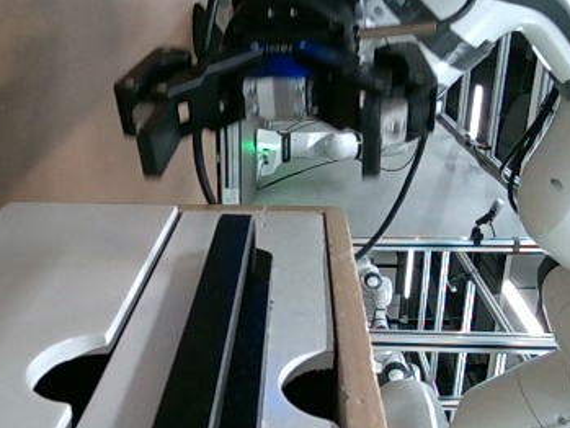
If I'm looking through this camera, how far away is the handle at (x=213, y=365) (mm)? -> approximately 175 mm
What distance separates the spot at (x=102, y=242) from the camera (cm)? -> approximately 31.2 cm
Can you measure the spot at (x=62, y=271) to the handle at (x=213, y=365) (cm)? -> approximately 13.4 cm
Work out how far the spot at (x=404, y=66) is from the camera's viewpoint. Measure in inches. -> approximately 13.8 in
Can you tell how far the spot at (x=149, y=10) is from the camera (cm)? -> approximately 77.6 cm
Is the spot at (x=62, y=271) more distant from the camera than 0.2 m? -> yes
